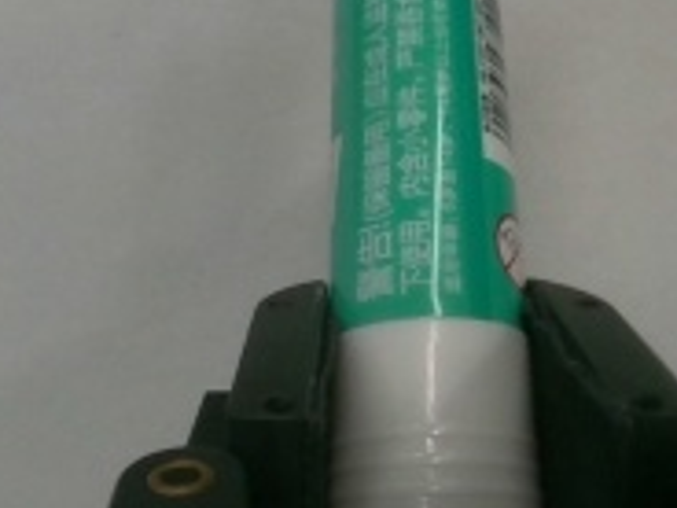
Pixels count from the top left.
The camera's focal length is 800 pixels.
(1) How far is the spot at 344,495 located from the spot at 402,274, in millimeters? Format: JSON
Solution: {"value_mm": 23}
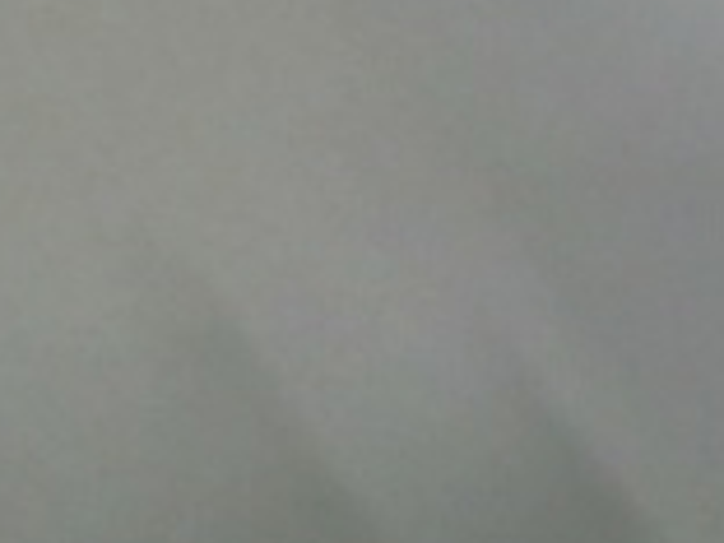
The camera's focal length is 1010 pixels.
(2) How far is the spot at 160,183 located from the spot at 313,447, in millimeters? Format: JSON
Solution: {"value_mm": 45}
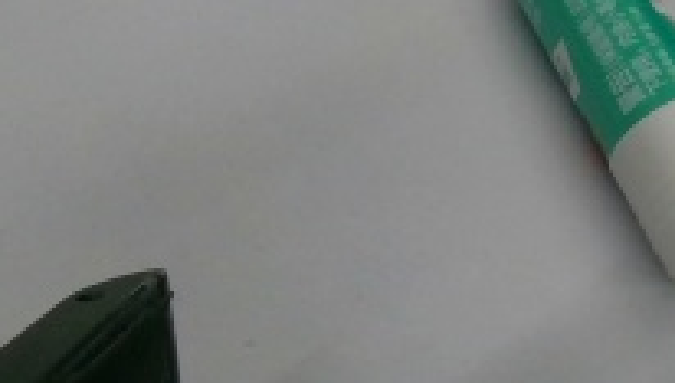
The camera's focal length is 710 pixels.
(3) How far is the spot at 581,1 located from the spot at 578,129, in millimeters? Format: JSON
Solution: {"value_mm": 27}
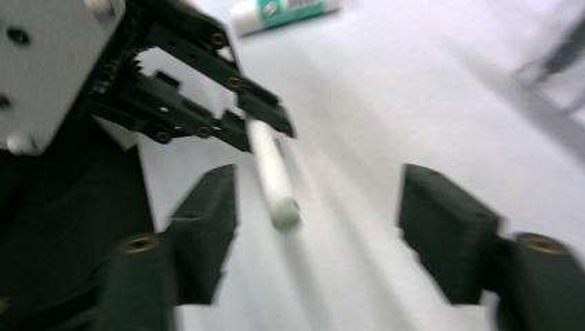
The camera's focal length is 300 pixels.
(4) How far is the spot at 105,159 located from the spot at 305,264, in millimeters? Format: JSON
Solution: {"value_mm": 215}
